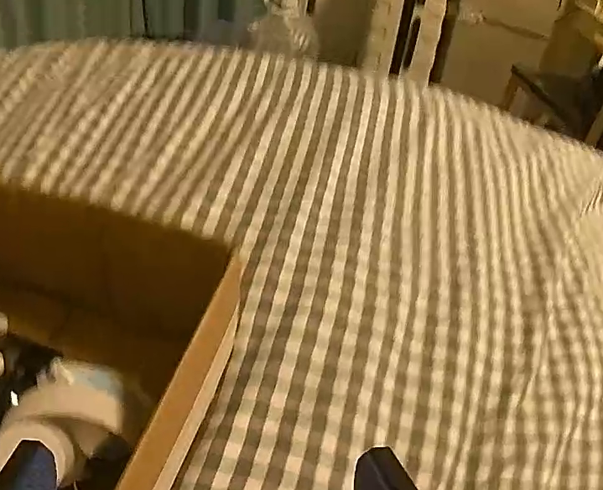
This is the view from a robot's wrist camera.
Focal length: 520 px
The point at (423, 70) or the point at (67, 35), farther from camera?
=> That would be the point at (423, 70).
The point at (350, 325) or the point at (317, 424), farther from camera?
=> That would be the point at (350, 325).
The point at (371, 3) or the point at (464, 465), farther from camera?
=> That would be the point at (371, 3).
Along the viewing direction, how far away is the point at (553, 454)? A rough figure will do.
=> 331 millimetres or so.
